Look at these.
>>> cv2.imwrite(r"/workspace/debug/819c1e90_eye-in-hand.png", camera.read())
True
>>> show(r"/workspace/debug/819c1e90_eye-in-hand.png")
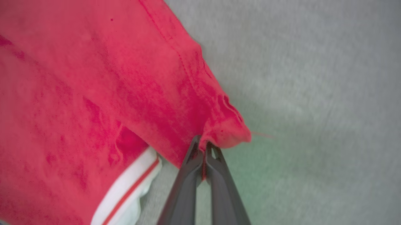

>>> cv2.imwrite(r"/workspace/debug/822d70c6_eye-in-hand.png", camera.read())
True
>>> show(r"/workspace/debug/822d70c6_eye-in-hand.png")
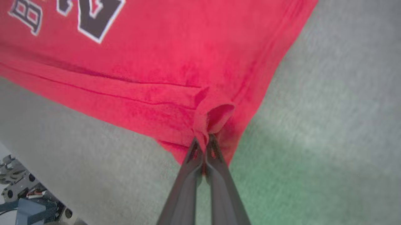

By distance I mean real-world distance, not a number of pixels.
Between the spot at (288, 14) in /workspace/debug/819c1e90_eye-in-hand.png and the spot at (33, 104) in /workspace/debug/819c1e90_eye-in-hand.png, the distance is 9.8 inches.
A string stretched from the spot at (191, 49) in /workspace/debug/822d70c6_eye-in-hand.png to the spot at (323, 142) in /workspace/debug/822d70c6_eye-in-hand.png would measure 4.6 inches.
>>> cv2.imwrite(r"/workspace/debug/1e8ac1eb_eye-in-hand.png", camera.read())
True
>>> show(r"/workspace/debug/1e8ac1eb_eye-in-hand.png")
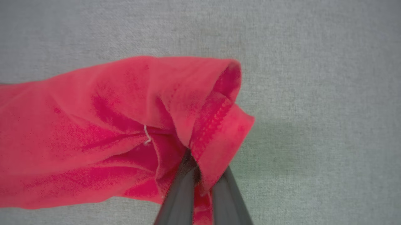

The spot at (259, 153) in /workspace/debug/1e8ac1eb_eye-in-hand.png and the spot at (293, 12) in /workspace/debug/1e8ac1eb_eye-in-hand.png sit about 6.4 inches from each other.
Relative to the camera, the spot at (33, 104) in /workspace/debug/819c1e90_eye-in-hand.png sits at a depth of 5.5 inches.
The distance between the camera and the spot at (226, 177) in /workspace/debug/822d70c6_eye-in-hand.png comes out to 2.6 inches.
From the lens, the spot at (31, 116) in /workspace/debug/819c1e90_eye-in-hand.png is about 5.5 inches away.
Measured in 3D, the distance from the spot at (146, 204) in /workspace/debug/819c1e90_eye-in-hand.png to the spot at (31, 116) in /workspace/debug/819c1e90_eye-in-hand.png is 5.5 inches.
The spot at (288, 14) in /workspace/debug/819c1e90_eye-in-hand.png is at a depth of 5.1 inches.
